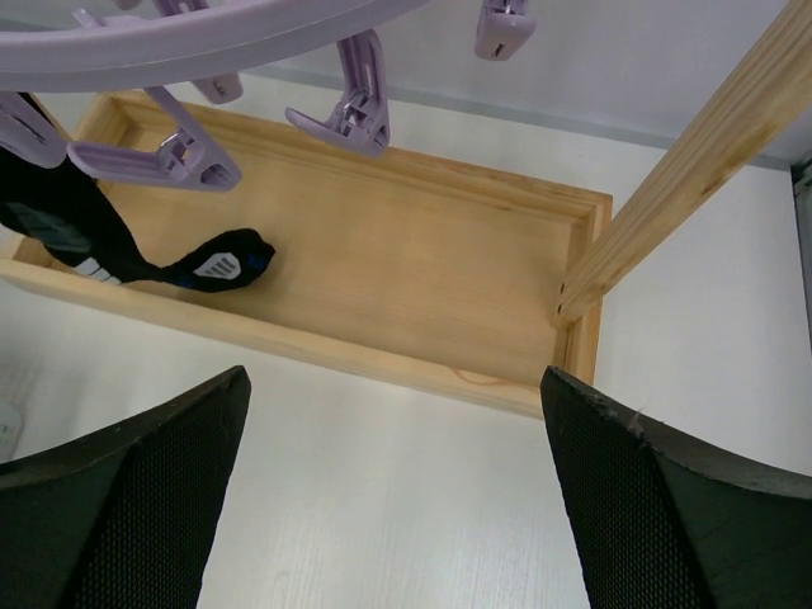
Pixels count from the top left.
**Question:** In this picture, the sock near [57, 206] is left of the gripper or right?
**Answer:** Left

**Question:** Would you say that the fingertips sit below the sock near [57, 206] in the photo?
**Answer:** Yes

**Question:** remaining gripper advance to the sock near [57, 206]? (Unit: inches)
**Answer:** 6.8 inches

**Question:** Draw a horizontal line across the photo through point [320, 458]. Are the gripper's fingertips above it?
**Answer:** Yes

